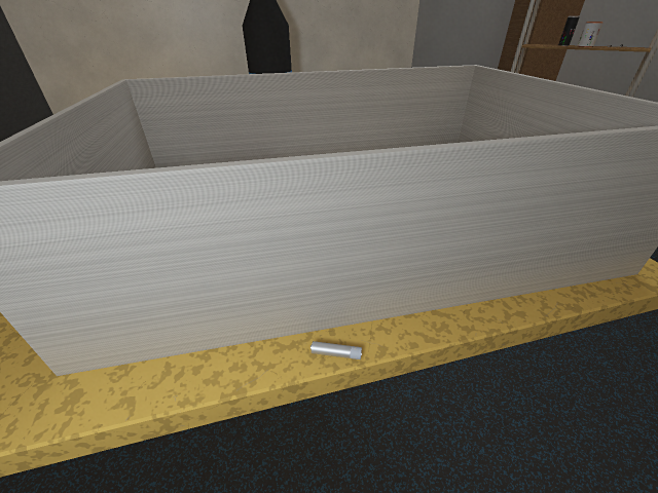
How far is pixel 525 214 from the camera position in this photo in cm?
27.8

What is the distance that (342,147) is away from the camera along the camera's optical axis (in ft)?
2.026

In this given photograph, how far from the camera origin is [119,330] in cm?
25.8

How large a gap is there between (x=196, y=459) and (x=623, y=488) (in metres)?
1.313

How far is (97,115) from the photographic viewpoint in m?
0.384

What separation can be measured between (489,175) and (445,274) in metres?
0.099

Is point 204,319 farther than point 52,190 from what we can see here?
Yes

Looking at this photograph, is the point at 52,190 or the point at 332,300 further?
the point at 332,300

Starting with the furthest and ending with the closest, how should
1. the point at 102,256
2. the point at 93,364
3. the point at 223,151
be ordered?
the point at 223,151
the point at 93,364
the point at 102,256

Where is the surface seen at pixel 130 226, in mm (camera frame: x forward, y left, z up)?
(210, 130, 13)

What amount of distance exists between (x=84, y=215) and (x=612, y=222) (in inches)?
17.24

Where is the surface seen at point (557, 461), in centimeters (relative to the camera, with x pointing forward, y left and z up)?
(102.1, -72.8, -68.6)

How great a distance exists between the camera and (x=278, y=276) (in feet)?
0.854

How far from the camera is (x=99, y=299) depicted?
237 mm

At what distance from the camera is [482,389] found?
121.9cm

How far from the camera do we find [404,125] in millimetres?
619

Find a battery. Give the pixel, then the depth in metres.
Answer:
[336,350], 0.279 metres

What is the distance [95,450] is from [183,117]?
0.471m
